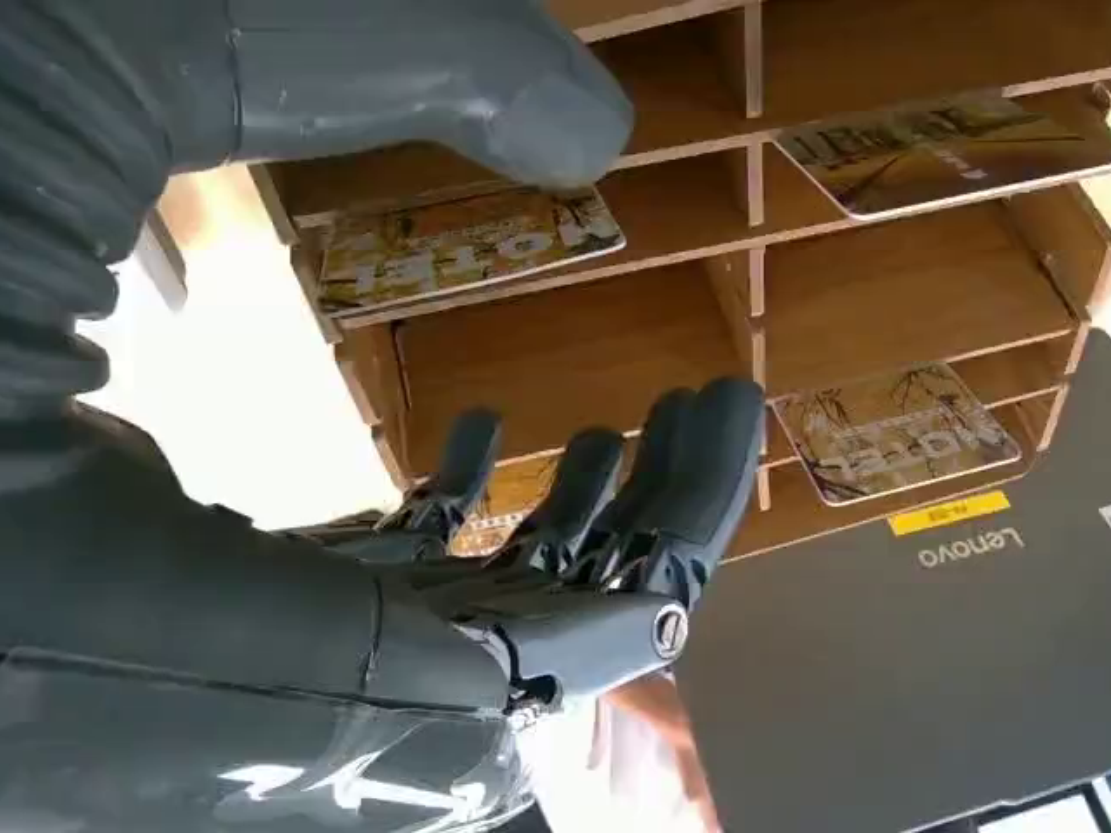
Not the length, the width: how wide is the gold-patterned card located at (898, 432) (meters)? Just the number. 0.055
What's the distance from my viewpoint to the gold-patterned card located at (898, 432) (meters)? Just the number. 0.205
